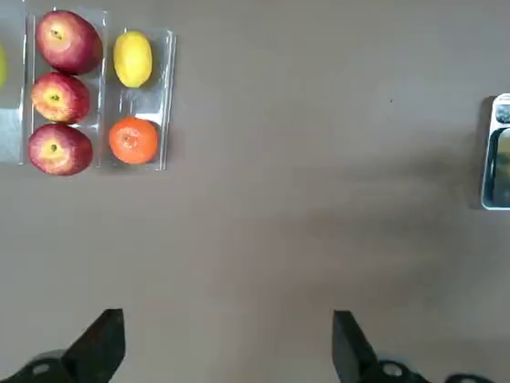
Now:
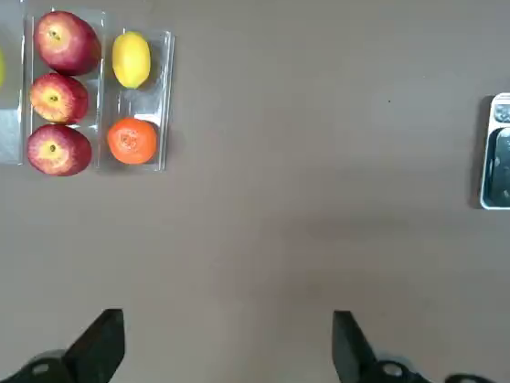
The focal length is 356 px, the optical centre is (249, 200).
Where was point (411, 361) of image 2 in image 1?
[410, 361]
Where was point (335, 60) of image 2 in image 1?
[337, 60]
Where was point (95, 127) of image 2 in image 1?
[96, 126]
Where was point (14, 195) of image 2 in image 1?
[14, 194]
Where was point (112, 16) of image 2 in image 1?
[113, 16]
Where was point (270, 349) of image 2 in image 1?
[271, 349]
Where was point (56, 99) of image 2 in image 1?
[57, 98]
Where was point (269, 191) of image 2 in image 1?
[270, 191]
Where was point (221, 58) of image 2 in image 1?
[223, 58]
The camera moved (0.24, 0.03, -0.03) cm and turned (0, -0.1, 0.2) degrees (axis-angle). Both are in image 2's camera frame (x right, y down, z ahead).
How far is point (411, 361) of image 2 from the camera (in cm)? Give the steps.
Match in image 1: (410, 361)
Lens distortion: small
Corrected for the turn = (410, 361) rotated by (0, 0.1, -0.2) degrees = (411, 361)
Disparity in x = 411 - 411 = 0 px, too small to triangulate
Estimated depth ≈ 70.7 cm
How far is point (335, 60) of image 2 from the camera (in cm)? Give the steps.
Match in image 1: (337, 60)
Lens distortion: small
Corrected for the turn = (337, 60) rotated by (0, 0.1, -0.2) degrees = (337, 60)
Disparity in x = 337 - 335 = 2 px, too small to triangulate
Estimated depth ≈ 61.0 cm
